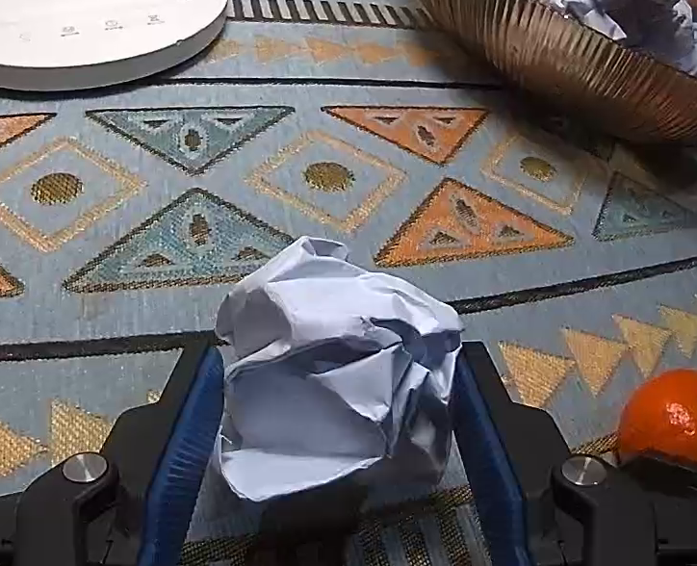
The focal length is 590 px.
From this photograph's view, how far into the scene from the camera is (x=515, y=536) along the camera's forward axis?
0.074m

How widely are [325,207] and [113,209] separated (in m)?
0.074

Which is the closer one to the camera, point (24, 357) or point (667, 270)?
point (24, 357)

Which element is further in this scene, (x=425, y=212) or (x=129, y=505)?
(x=425, y=212)

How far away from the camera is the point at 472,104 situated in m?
0.278

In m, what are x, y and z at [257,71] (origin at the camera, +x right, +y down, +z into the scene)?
(-0.042, -0.096, 0.255)

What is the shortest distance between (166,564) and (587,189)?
0.240 meters

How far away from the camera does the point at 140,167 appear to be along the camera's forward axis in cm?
20.0

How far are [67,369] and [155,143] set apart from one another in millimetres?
99

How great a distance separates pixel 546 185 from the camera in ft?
0.815

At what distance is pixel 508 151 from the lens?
10.20 inches

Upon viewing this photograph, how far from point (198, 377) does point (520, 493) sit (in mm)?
59

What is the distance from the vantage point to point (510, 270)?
210mm

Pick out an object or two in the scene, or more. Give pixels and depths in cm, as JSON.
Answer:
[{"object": "mandarin", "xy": [683, 418], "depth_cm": 14.3}, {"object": "patterned mat", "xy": [47, 188], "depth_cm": 18.4}, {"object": "white desk lamp", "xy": [78, 13], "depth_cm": 22.9}, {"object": "gold ribbed bowl", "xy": [569, 62], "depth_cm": 21.6}]

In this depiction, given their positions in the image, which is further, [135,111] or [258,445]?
[135,111]

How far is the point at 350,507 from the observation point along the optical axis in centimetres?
14.2

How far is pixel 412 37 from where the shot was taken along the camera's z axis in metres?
0.312

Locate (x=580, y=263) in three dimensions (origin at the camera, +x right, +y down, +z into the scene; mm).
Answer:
(91, -6, 221)
